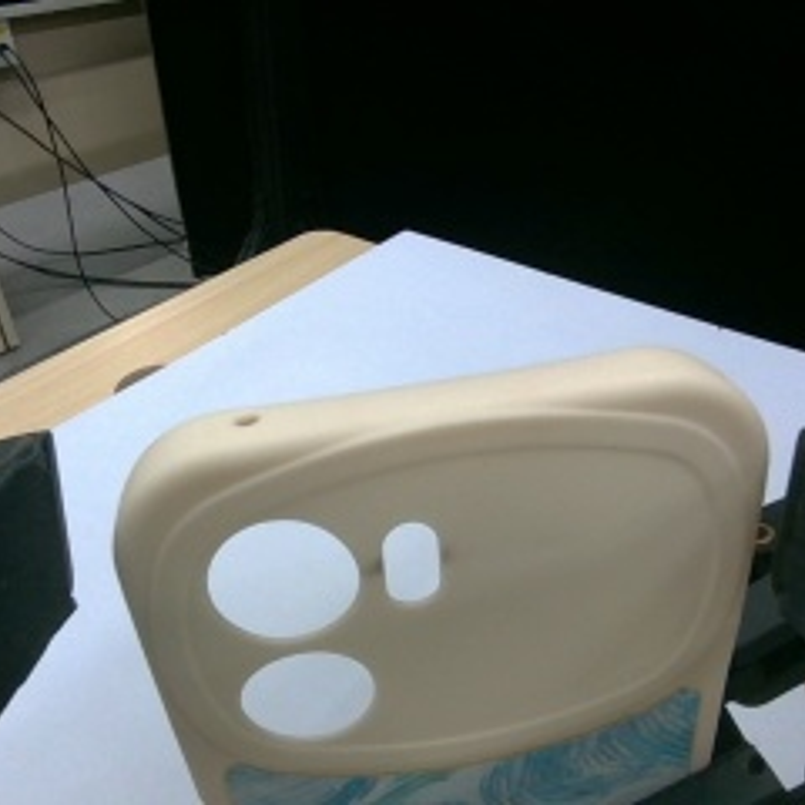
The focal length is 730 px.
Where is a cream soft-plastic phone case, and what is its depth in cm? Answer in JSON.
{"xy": [400, 632], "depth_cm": 8.3}
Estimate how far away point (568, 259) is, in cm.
114.5
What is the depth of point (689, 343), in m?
0.45
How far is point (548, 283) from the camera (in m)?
0.51
